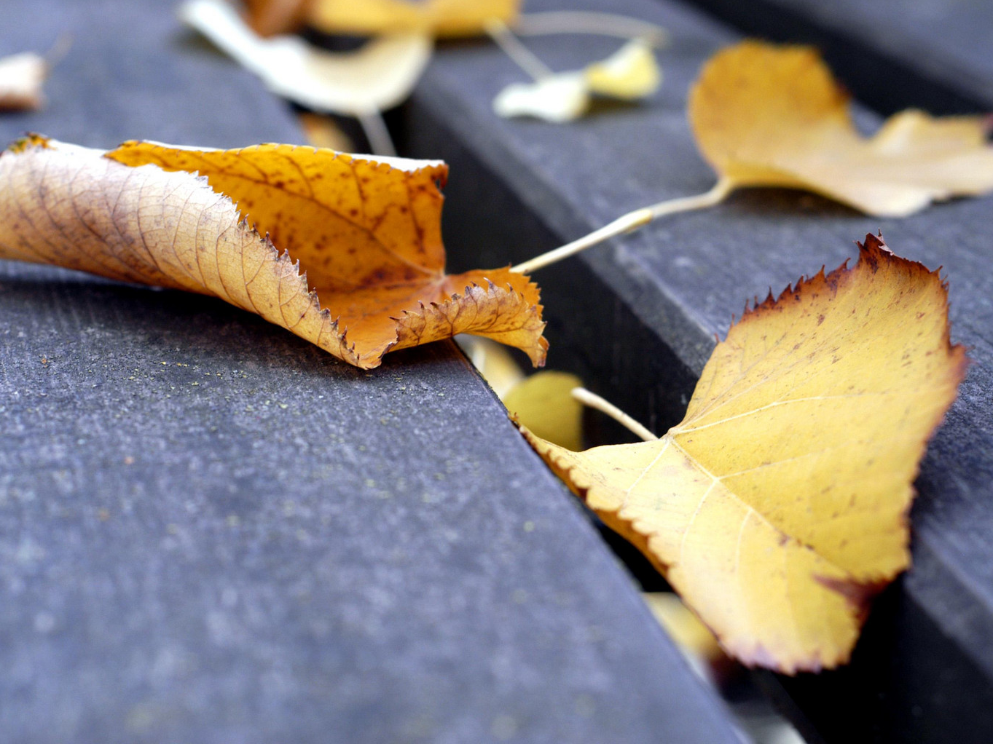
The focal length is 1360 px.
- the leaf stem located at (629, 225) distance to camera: 16.9 cm
